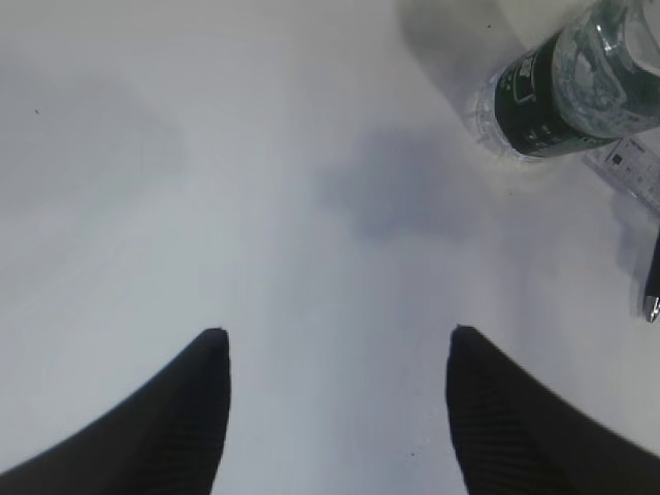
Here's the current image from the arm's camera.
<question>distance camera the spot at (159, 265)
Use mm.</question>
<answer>266</answer>
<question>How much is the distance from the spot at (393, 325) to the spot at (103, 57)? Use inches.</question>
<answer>8.3</answer>
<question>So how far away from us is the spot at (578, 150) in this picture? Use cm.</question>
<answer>25.0</answer>
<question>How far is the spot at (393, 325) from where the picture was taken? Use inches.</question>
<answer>11.3</answer>
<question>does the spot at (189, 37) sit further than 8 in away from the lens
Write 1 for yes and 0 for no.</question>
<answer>1</answer>
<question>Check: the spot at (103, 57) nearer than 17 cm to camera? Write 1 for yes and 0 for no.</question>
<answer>0</answer>
